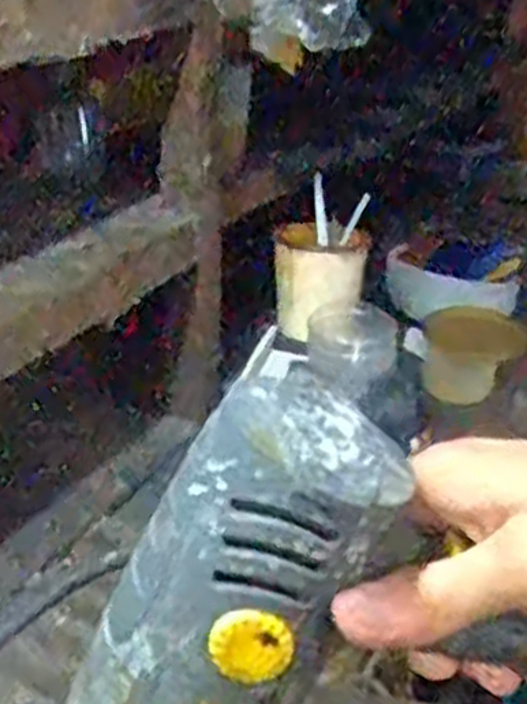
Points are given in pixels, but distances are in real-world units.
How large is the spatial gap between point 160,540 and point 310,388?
0.073m

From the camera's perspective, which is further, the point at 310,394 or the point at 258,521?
the point at 310,394

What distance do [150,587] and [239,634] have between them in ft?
0.119

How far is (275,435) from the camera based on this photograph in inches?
12.40

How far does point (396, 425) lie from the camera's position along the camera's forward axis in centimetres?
83.4

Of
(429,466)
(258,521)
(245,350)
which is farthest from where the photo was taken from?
(245,350)

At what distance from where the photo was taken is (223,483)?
0.316m

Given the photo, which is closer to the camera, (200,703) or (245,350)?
(200,703)

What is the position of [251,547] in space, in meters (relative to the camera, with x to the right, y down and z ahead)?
(-0.004, 0.060, 0.314)

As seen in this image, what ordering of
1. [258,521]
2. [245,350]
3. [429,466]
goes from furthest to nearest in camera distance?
1. [245,350]
2. [429,466]
3. [258,521]

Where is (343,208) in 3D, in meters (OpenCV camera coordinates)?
(0.080, -0.144, 0.978)

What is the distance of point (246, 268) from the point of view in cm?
95.5

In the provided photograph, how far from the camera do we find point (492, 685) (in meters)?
0.367

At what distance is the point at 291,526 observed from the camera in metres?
0.309

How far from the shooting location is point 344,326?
0.865 meters

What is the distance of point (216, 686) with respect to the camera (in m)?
0.330

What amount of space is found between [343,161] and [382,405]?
0.860 feet

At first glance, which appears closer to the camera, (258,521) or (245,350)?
(258,521)

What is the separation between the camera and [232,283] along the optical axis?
95.1cm

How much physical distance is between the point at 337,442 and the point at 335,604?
50mm

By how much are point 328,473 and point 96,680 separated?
0.120 m

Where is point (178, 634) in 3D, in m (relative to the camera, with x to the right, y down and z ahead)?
(-0.028, 0.090, 0.327)
